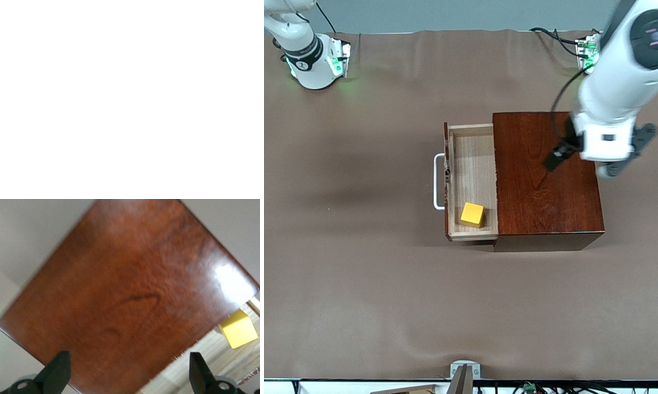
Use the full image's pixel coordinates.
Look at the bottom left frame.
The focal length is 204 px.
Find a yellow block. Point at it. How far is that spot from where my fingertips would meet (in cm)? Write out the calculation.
Where the fingertips would meet: pixel (129, 362), depth ≈ 16.4 cm
Yellow block: pixel (239, 328), depth ≈ 35.4 cm
Ahead = object depth − fingertip depth = 35.4 − 16.4 = 19.0 cm
Right of the fingertips ≈ 18.0 cm
Down from the fingertips ≈ 1.3 cm
Total distance = √(ahead² + right² + down²) = √(19.0² + 18.0² + 1.3²) = 26.2 cm
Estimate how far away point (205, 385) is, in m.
0.113
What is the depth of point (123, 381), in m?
0.348
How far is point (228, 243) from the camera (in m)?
0.486
